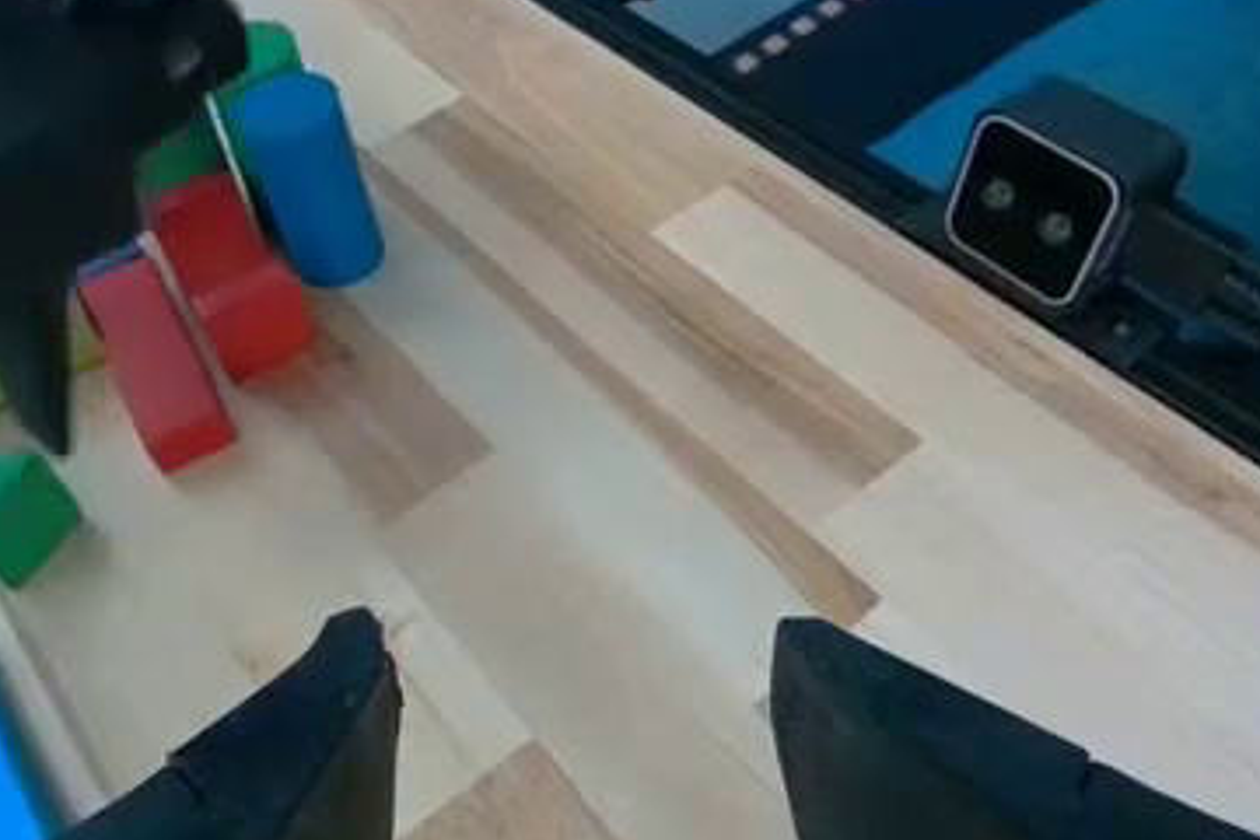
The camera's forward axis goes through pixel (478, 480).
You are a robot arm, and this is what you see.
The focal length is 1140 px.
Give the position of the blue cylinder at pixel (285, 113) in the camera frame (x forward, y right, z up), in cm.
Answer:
(32.0, -5.5, 10.4)
